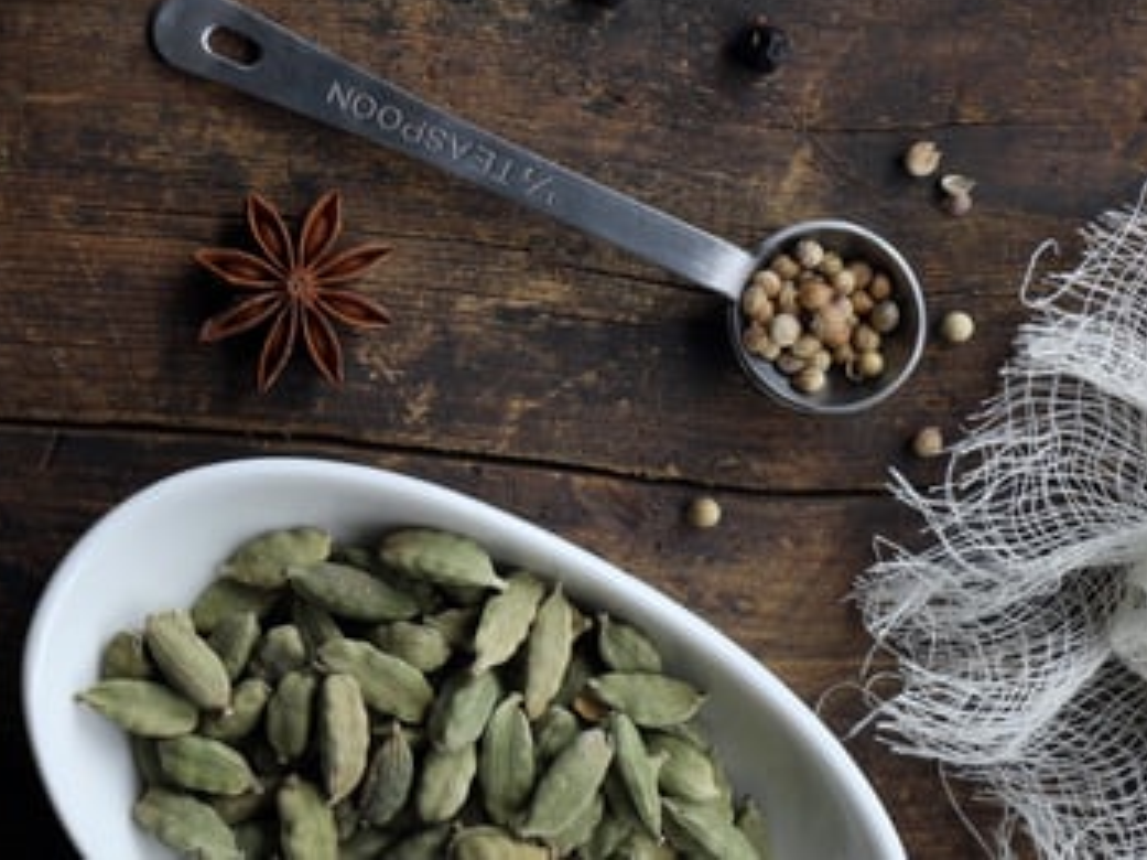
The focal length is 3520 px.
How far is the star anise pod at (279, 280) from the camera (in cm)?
53.6
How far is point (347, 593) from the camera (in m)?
0.520
